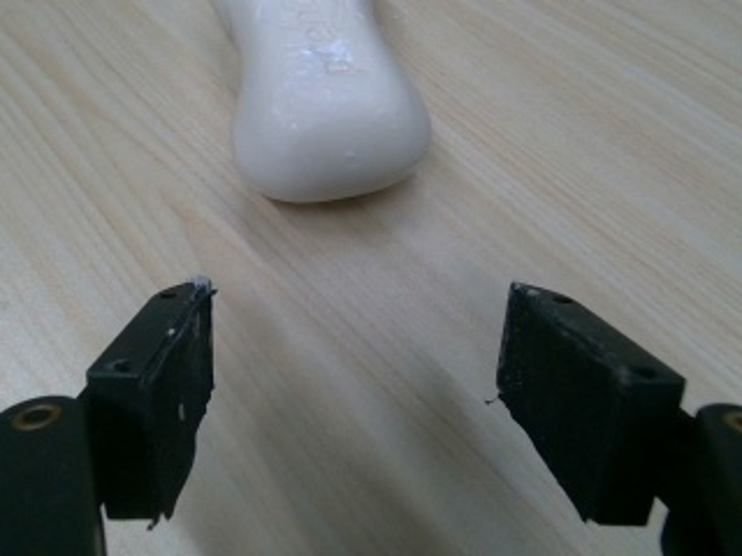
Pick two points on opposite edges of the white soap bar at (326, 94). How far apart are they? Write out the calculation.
True span: about 4.3 cm
Opposite edges: (238, 104), (411, 85)
Span in pixels = sqrt((411 - 238)^2 + (104 - 85)^2) = 174 px
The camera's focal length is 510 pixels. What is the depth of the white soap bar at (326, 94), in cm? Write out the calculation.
Depth = focal length * true span / span in pixels = 510 * 4.3 / 174 = 12.6 cm
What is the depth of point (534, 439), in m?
0.085
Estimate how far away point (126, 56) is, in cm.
16.2
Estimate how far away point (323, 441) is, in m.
0.117
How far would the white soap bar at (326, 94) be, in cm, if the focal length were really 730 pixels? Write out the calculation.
Depth = focal length * true span / span in pixels = 730 * 4.3 / 174 = 18.0 cm
